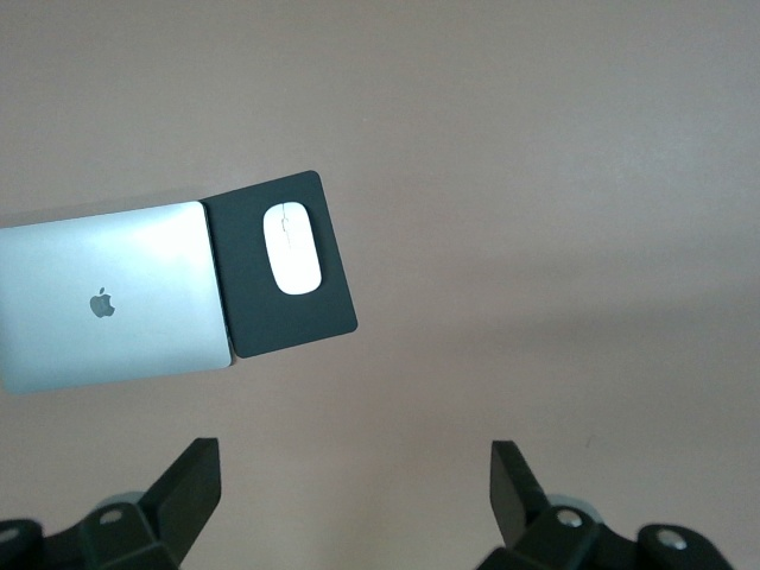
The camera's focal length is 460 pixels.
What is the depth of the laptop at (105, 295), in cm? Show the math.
Actual size ≈ 21.1 cm
Opposite edges: (95, 216), (117, 380)
Apparent size = √((117 - 95)² + (380 - 216)²) = 165 px
Depth = focal length · actual size / apparent size = 460 · 21.1 / 165 = 58.8 cm
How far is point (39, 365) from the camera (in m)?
0.59
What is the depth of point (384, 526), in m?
0.62
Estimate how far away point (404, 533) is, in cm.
62.1
